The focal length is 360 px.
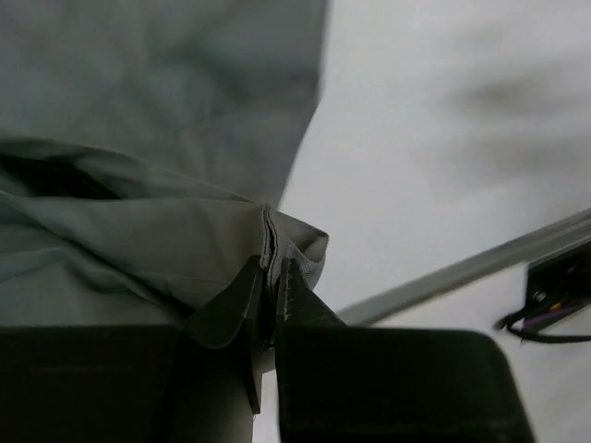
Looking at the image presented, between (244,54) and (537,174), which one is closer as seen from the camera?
(244,54)

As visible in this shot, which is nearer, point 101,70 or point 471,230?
point 101,70

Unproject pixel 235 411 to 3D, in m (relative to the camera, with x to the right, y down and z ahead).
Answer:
(-0.010, 0.035, 0.068)

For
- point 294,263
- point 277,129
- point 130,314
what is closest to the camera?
point 294,263

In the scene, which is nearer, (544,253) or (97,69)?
(97,69)

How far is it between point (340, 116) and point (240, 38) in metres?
0.120

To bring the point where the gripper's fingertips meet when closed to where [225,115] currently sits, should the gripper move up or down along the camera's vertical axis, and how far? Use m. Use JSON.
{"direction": "up", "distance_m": 0.101}

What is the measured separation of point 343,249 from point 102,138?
0.782ft

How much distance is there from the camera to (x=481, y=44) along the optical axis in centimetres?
38.0

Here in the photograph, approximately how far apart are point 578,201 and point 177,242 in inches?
21.81

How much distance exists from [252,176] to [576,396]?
70.9cm

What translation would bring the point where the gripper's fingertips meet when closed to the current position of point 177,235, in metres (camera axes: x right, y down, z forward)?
(-0.060, -0.010, 0.065)

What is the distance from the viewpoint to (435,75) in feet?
1.203

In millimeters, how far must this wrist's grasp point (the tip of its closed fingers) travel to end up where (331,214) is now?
215

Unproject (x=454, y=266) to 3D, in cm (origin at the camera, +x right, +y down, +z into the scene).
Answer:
(20.2, 5.0, 43.8)

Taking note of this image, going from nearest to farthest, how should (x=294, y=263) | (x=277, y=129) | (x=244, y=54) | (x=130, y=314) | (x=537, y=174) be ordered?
(x=294, y=263)
(x=130, y=314)
(x=244, y=54)
(x=277, y=129)
(x=537, y=174)

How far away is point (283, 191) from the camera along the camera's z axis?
0.324 metres

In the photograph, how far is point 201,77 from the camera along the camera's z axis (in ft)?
0.853

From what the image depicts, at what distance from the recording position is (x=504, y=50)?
394 millimetres

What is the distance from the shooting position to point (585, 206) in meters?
0.511

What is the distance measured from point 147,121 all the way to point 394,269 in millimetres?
291

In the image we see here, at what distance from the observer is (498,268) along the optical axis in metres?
0.466

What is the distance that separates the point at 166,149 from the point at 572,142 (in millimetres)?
509

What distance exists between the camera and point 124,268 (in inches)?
8.48

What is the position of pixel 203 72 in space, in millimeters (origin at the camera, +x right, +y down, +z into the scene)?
(-61, -109, 259)

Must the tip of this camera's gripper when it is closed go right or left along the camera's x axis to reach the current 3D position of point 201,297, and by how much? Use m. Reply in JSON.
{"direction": "left", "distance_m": 0.047}

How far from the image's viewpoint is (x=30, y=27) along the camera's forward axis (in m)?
0.227
